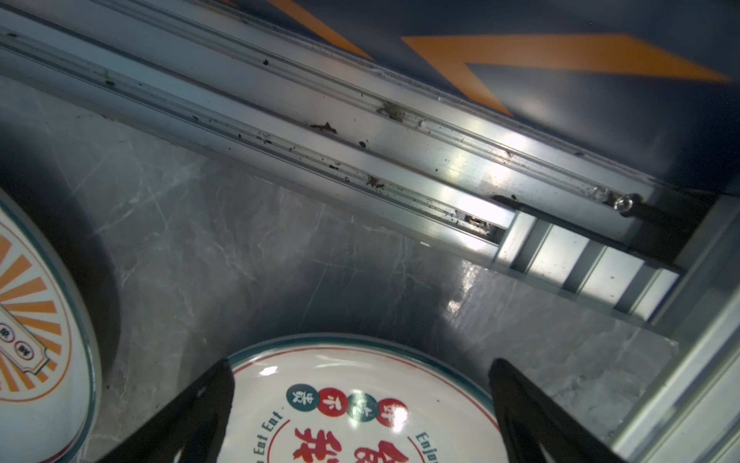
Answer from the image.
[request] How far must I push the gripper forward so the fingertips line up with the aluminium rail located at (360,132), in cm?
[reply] Around 7 cm forward.
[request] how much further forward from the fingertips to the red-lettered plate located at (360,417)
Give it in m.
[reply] 0.02 m in the pointing direction.
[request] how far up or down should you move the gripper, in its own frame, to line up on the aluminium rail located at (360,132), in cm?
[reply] Move 7 cm up.
